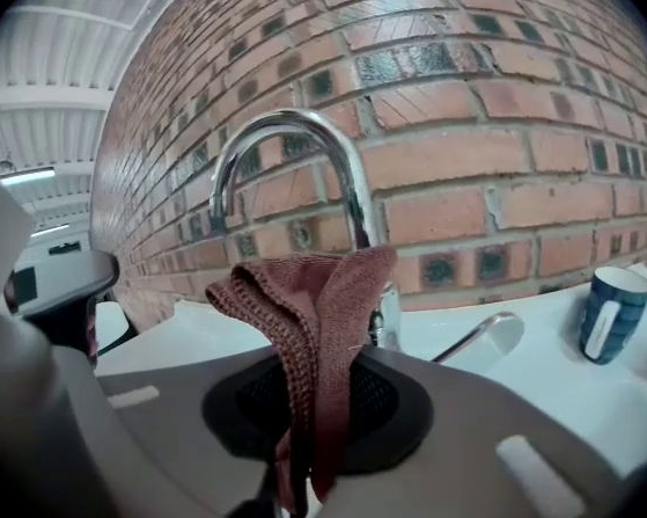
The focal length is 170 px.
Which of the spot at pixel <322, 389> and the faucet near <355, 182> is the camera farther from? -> The faucet near <355, 182> lies farther out.
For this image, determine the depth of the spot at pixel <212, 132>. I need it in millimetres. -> Its depth is about 237 mm.
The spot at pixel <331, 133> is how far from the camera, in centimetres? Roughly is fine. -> It's 11 cm away.
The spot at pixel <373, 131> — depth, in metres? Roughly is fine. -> Around 0.16 m.
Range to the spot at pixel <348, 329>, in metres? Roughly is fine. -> Its depth is about 0.09 m.
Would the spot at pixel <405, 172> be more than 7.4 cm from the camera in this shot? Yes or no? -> Yes.
